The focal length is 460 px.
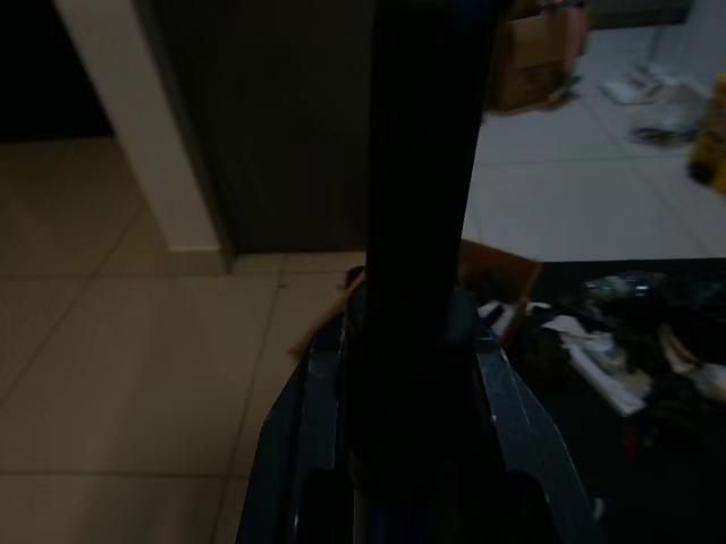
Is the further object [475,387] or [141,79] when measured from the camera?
[141,79]

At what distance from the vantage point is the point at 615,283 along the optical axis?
0.990m

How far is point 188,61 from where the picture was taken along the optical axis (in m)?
0.918

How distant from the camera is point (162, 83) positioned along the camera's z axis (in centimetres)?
89.0

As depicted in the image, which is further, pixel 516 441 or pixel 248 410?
pixel 248 410

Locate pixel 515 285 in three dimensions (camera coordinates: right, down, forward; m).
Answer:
(0.316, 0.031, 0.939)

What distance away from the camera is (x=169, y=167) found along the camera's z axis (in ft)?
3.253

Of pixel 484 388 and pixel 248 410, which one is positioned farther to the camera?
pixel 248 410

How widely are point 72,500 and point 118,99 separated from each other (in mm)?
767

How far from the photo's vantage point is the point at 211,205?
1.093m

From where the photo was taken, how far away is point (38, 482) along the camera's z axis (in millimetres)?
833

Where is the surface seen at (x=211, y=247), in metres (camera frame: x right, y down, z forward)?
(-0.381, -0.057, 1.138)

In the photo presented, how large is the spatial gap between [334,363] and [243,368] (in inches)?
37.06

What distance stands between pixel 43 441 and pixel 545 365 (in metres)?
0.980

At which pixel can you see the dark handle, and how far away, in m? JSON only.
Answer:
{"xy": [424, 226], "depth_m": 0.062}

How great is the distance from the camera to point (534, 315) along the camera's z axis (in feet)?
3.240

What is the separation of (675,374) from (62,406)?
3.981 ft

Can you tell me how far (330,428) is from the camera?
68mm
